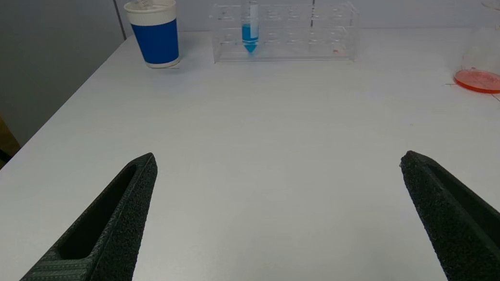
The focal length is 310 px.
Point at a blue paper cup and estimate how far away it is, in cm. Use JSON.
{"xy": [157, 46], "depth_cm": 49.9}
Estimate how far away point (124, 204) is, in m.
0.093
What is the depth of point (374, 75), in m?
0.479
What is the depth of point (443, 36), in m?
0.603
